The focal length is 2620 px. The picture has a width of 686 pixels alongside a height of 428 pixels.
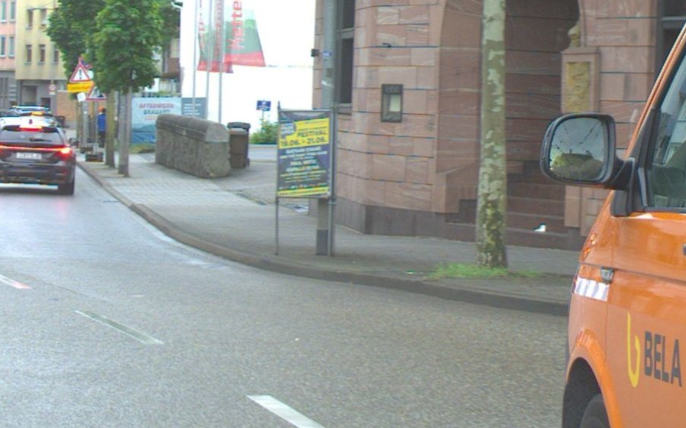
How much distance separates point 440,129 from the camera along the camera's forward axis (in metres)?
32.5

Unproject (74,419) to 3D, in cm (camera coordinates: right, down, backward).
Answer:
(-124, 94, -1214)

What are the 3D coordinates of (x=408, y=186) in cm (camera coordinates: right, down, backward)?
(83, -35, -3313)

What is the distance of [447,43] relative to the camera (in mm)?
32365

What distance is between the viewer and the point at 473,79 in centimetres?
3201

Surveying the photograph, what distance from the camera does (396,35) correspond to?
110ft

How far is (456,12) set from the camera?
32.2 meters

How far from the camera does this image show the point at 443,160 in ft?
106

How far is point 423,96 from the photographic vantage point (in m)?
33.0

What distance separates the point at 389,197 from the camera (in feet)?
110

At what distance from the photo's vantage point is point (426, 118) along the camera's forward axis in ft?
107

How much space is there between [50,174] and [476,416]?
39.3 metres

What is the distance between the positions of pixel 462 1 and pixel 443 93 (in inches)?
46.6

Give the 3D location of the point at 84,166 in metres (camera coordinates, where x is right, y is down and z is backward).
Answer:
(-4.98, -0.90, -50.41)
